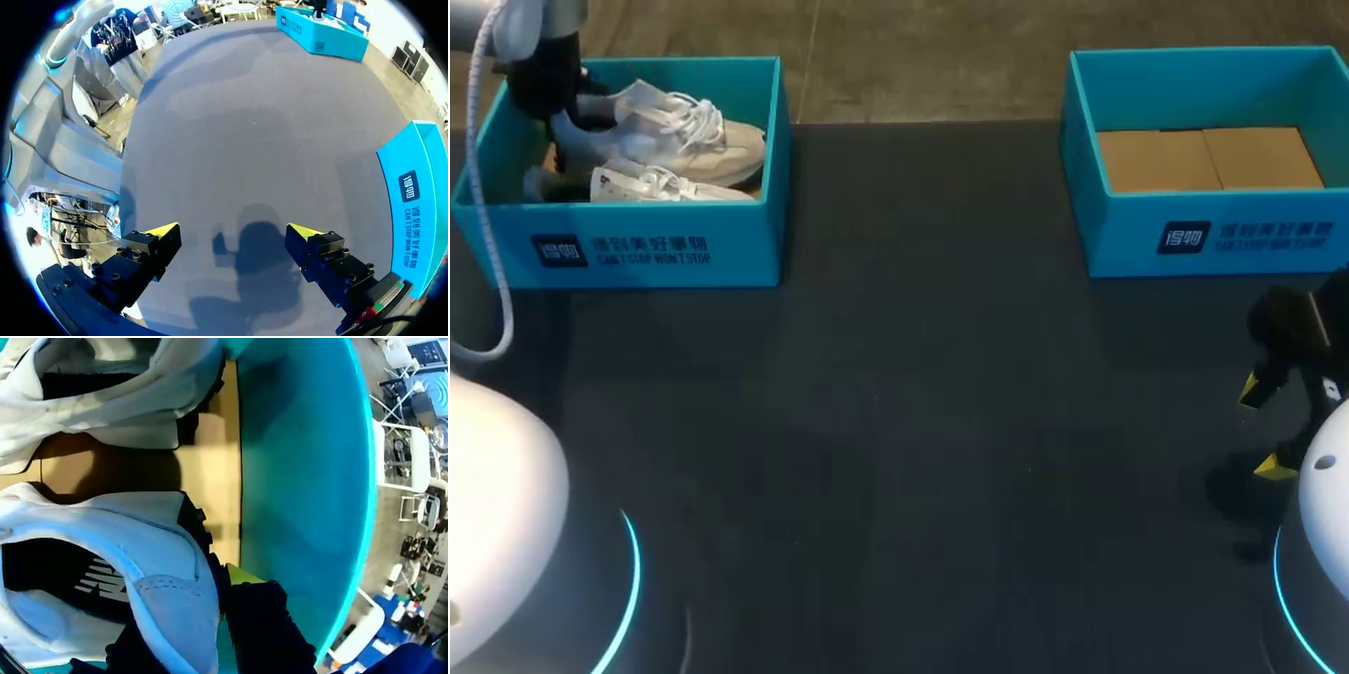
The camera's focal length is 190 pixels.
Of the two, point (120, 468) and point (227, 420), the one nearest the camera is point (120, 468).
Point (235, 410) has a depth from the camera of 6.9 in.
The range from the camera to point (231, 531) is 7.6 in.
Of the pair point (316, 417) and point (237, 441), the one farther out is point (237, 441).
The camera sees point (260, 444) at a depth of 5.9 in.
